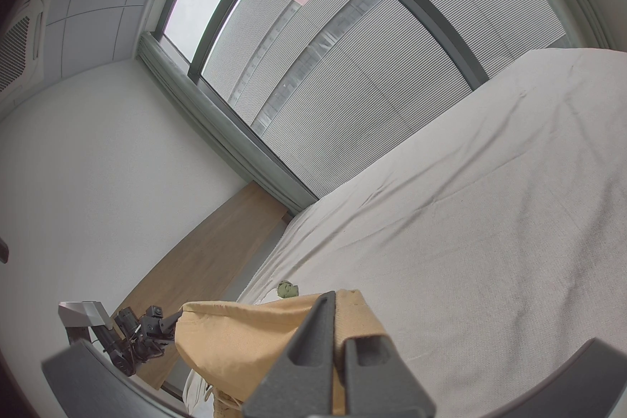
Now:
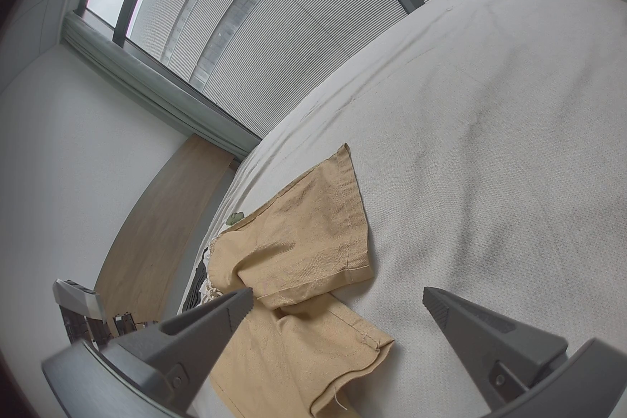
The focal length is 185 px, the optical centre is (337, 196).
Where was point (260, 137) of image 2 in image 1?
[316, 196]
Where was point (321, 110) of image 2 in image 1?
[392, 197]
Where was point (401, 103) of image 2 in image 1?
[497, 230]
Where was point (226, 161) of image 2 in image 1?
[279, 212]
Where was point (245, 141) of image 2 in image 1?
[301, 197]
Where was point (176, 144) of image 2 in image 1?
[234, 188]
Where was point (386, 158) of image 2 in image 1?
[484, 305]
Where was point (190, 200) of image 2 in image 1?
[239, 246]
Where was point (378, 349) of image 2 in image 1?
out of view
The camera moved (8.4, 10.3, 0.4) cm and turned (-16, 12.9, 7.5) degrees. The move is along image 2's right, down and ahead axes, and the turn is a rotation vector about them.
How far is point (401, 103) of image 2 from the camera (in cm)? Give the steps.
In image 1: (497, 230)
Lens distortion: too large to triangulate
Depth by eye ~ 27.0 cm
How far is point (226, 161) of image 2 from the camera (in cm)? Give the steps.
In image 1: (279, 212)
Lens distortion: too large to triangulate
Depth by eye ~ 131.4 cm
